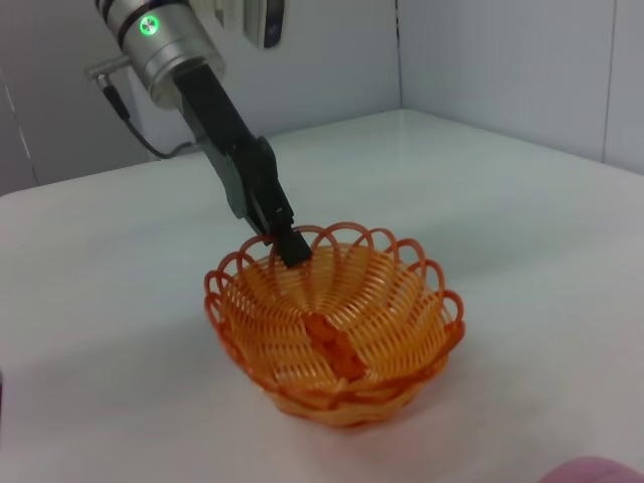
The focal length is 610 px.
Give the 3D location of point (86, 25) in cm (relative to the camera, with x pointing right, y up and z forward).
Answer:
(-41.3, 37.0, 104.7)

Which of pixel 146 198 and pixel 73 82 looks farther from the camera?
pixel 73 82

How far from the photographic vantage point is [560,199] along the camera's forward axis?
543mm

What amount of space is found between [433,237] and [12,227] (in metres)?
0.440

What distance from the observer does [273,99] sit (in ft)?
2.960

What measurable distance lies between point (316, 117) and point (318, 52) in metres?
0.094

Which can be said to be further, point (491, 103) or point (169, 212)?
point (491, 103)

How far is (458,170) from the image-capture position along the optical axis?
65.5 cm

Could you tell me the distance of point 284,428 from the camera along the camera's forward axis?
308 millimetres

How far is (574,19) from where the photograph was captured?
624 millimetres

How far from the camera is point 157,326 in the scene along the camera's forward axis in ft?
1.374

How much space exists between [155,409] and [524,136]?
0.562 metres

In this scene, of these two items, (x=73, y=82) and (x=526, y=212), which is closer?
(x=526, y=212)

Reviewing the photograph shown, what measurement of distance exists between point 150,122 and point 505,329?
2.104ft

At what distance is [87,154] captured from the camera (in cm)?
115.1

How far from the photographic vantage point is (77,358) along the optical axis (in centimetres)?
39.3

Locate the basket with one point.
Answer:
(332, 322)

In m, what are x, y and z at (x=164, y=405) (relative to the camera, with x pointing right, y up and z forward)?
(-0.090, -0.089, 0.338)
